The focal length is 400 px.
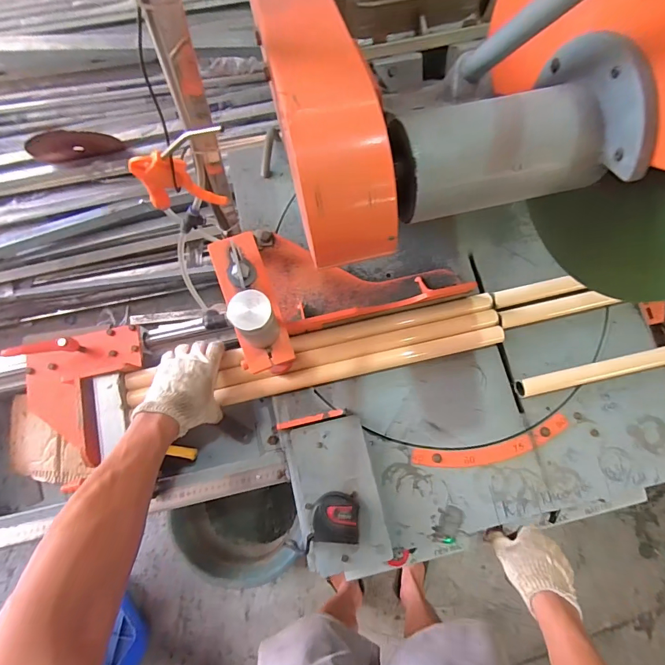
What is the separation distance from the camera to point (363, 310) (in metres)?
0.617

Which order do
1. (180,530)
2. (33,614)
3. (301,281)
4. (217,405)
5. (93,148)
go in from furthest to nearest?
(93,148), (180,530), (301,281), (217,405), (33,614)

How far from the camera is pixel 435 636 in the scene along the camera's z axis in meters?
0.724

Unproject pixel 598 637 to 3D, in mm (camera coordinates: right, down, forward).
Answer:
(747, 856, 1132)

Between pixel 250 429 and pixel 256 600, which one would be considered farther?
pixel 256 600

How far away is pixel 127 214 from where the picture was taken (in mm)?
1327

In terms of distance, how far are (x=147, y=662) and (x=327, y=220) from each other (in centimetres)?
141.2

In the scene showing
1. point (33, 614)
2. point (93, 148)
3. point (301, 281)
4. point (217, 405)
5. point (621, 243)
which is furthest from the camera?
point (93, 148)

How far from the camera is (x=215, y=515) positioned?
1.186 meters

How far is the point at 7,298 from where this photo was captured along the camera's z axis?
1.280 metres

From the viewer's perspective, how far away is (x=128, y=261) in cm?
136.8

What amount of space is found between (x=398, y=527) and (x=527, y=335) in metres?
0.360

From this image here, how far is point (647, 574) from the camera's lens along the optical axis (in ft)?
3.936

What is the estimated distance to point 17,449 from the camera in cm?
69.8

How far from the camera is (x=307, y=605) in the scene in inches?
45.67

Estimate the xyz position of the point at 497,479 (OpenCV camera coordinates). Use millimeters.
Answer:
(251, 223, 613)

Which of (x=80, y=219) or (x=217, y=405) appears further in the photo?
(x=80, y=219)

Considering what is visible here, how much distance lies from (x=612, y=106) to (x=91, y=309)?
1478mm

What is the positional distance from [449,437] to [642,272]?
0.364 metres

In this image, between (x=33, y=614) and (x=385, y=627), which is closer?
(x=33, y=614)

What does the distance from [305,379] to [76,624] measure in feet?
1.298

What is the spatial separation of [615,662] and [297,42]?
5.314ft

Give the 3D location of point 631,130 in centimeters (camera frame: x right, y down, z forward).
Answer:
(21.2, -14.3, 28.5)
